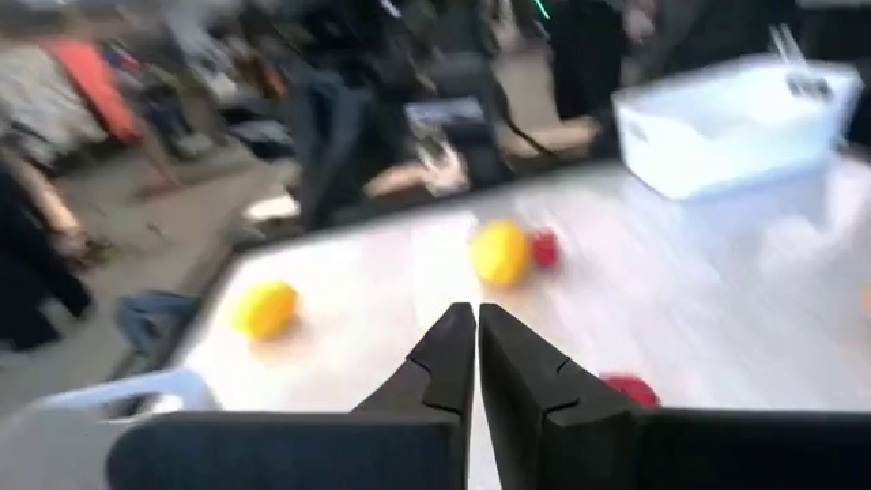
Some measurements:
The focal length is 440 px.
(1) Looking at the yellow fruit at pixel 500,244, how wide is it?
Solution: 2.0 in
(2) Between the white basket at pixel 732,120 and the yellow fruit at pixel 500,244, what's closest to the camera?
Solution: The yellow fruit
(3) Distance, the white basket at pixel 732,120 to the yellow fruit at pixel 500,244?
Solution: 14.6 in
